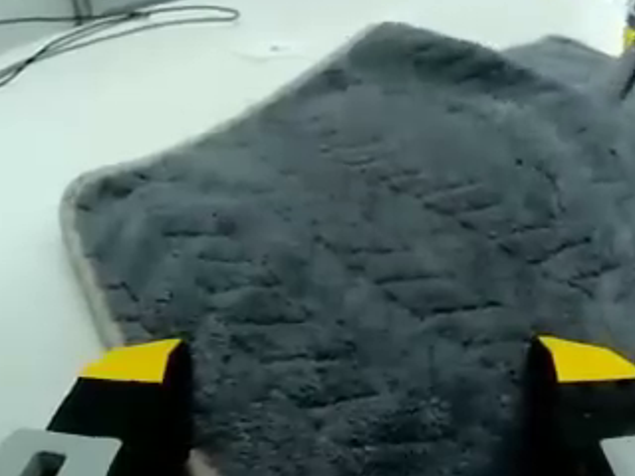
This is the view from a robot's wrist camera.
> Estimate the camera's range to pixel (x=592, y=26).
20.8 in
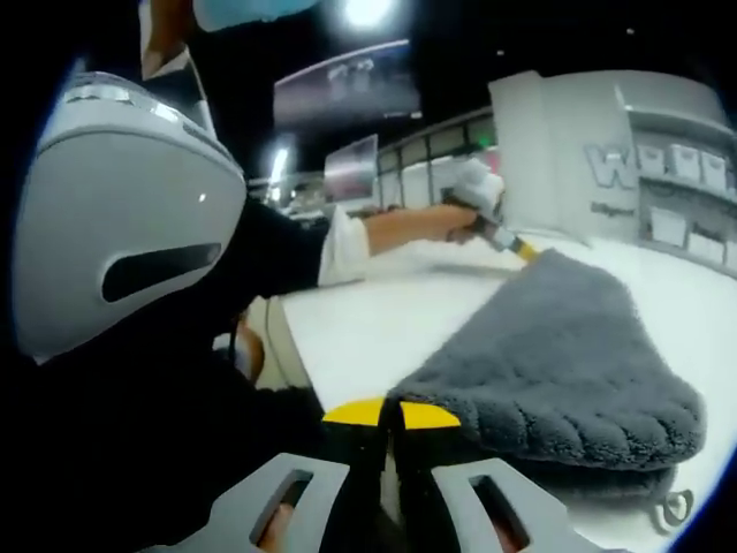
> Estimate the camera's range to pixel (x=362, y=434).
3.0 in
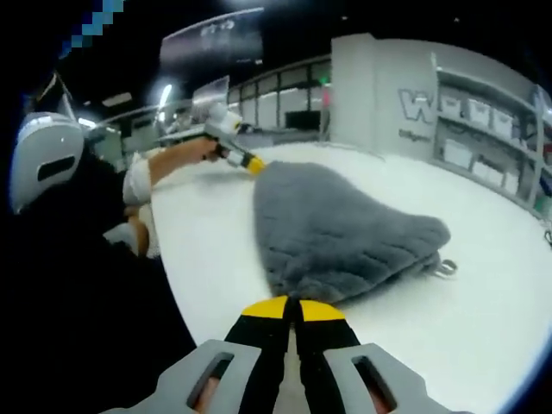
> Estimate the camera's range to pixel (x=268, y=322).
3.1 in
